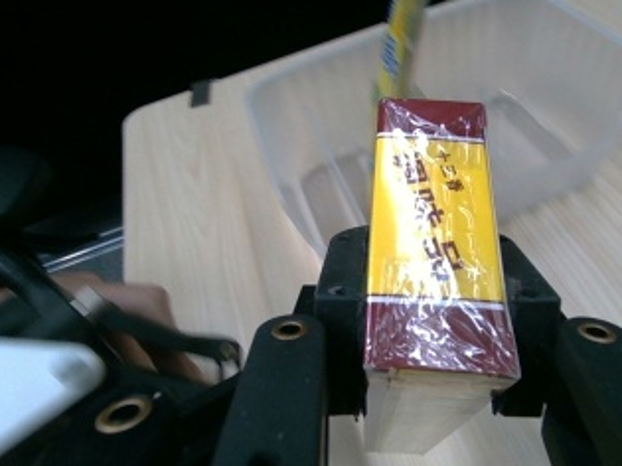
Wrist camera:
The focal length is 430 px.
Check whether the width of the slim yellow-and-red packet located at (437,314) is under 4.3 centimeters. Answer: yep
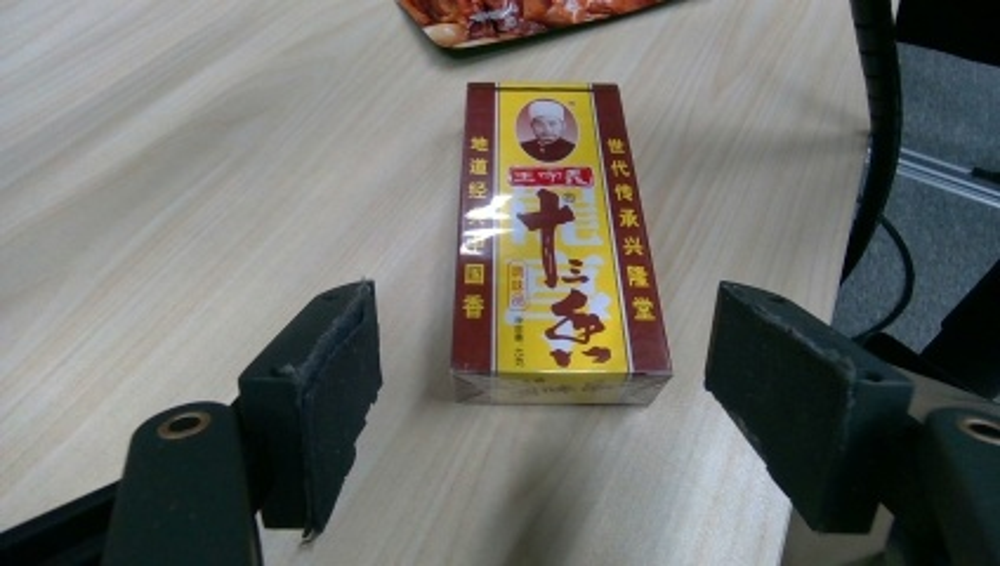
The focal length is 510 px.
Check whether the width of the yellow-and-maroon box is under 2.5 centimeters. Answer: nope
